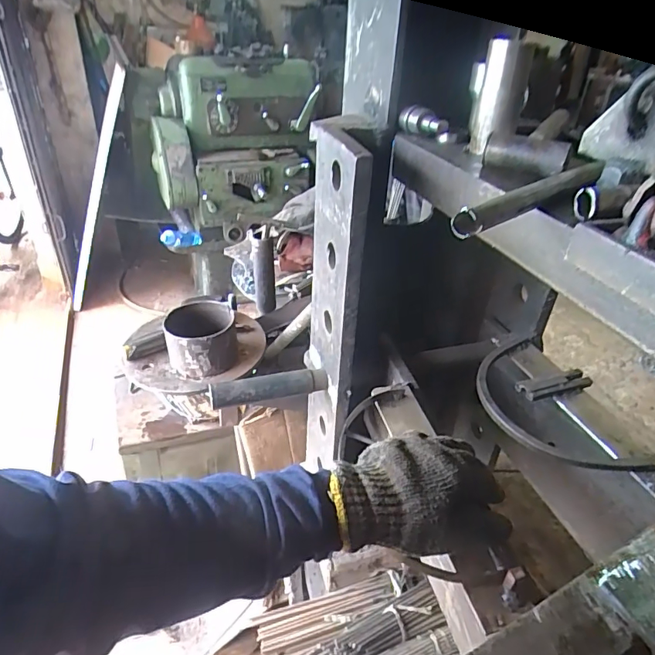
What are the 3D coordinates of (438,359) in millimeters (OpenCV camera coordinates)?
(168, 49, 713)

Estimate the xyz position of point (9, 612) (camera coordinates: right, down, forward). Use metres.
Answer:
(-0.166, 0.148, 0.245)

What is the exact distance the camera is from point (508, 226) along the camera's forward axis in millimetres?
373

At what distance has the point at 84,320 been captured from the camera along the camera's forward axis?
2496 mm

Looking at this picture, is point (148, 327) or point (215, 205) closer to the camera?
point (148, 327)

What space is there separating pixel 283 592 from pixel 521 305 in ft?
2.742

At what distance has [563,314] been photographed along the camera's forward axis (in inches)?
98.27

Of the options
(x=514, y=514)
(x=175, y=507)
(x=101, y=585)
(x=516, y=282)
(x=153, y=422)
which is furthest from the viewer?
(x=514, y=514)

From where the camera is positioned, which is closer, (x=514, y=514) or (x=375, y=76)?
(x=375, y=76)

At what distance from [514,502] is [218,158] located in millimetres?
2047

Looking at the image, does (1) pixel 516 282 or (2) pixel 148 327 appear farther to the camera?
(2) pixel 148 327

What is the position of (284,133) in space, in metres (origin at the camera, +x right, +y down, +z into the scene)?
(-0.207, -0.940, 2.280)

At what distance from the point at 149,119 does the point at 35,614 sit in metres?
2.185

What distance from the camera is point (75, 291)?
2451 mm

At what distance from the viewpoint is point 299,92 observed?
2.057m

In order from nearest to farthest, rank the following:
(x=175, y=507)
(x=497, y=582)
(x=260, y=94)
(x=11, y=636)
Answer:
(x=11, y=636) < (x=175, y=507) < (x=497, y=582) < (x=260, y=94)

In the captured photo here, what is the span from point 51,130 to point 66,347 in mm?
1113

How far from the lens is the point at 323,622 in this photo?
868mm

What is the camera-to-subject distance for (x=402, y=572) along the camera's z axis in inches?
37.10

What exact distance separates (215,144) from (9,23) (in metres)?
0.887

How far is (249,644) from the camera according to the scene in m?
1.179

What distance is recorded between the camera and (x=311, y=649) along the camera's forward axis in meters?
0.816

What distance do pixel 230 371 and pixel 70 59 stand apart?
7.561ft
